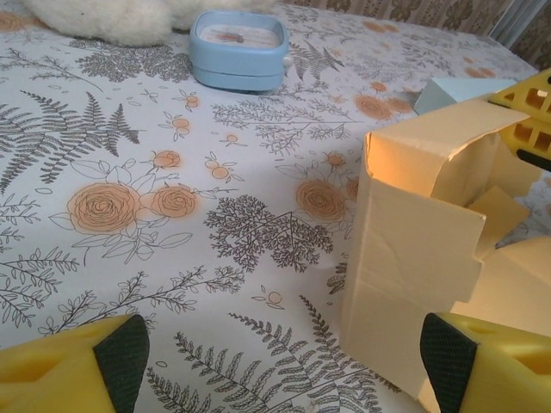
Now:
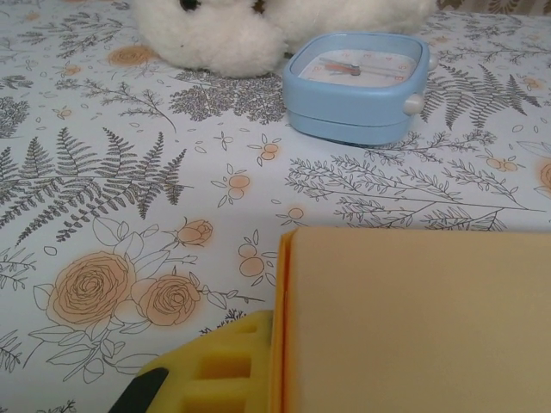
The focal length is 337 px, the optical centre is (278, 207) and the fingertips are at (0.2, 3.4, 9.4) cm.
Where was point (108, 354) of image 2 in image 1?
[149, 241]
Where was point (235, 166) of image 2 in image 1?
[171, 113]
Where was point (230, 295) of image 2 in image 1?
[215, 190]
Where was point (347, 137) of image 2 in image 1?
[247, 86]
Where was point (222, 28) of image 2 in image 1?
[119, 1]
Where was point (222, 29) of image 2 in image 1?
[119, 1]
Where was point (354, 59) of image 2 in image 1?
[234, 31]
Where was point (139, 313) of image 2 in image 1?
[156, 214]
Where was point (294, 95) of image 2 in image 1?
[203, 55]
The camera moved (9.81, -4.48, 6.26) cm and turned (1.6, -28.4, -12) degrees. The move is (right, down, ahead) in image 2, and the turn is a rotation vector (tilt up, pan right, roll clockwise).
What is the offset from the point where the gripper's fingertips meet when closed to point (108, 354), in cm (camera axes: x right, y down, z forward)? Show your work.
Same point in image 1: (149, 241)
Lens distortion: small
Corrected for the turn = (149, 241) rotated by (-1.6, 28.4, 12) degrees = (316, 239)
Shift in x = 316 − 108 = 208 px
Pixels from centre = 316 − 278 = 38 px
Depth = (focal length × move right − pixels from centre × move ahead) ÷ shift = (337 × 9.81 − 38 × 6.26) ÷ 208 = (3305.97 − 237.88) ÷ 208 = 3068.09 ÷ 208 = 14.8 cm
Right of the camera ≈ -7.6 cm
Down from the camera ≈ 6.6 cm
From the fingertips = (right, down, depth) − fingertips = (-7.6, 6.6, 14.8) − (0.2, 3.4, 9.4) = (-7.8, 3.2, 5.4) cm
Between the fingers? no
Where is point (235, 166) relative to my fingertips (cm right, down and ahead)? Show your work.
Same point in image 1: (171, 113)
Lens distortion: small
Corrected for the turn = (171, 113) rotated by (-1.6, 28.4, 12) degrees = (362, 122)
Shift in x = 362 − 235 = 127 px
Pixels from centre = 362 − 278 = 84 px
Depth = (focal length × move right − pixels from centre × move ahead) ÷ shift = (337 × 9.81 − 84 × 6.26) ÷ 127 = (3305.97 − 525.84) ÷ 127 = 2780.13 ÷ 127 = 21.9 cm
Right of the camera = (x − centre x) × depth ÷ focal length = (235 − 278) × 21.9 ÷ 337 = -2.8 cm
Down from the camera = (y − centre y) × depth ÷ focal length = (166 − 207) × 21.9 ÷ 337 = -2.7 cm
From the fingertips = (right, down, depth) − fingertips = (-2.8, -2.7, 21.9) − (0.2, 3.4, 9.4) = (-3.0, -6.1, 12.5) cm
Between the fingers? no
